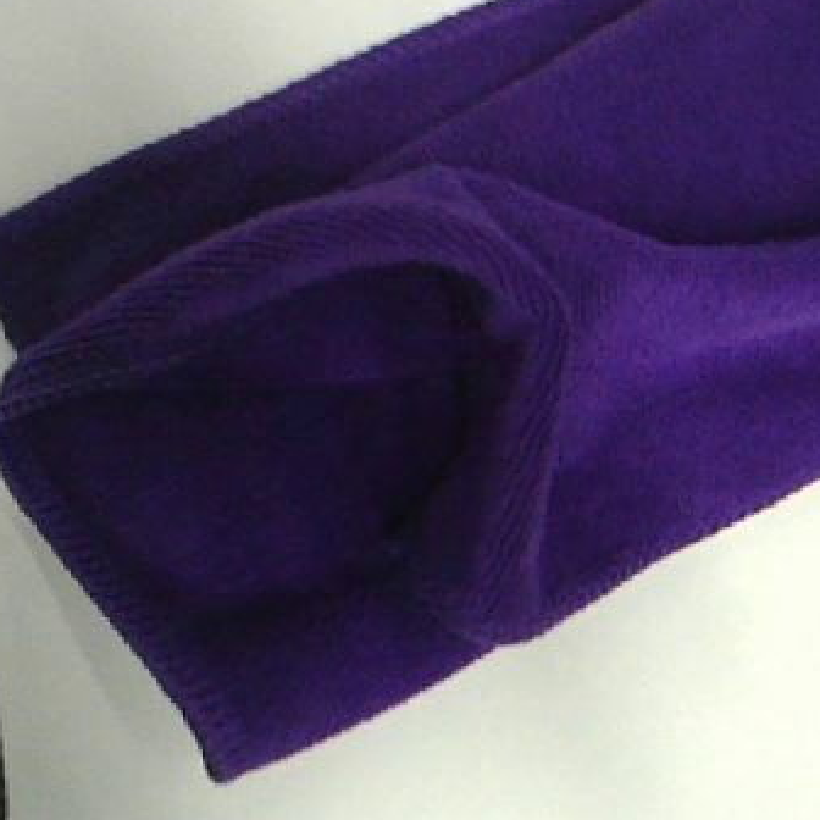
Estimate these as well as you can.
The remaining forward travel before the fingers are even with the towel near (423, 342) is 97 millimetres.
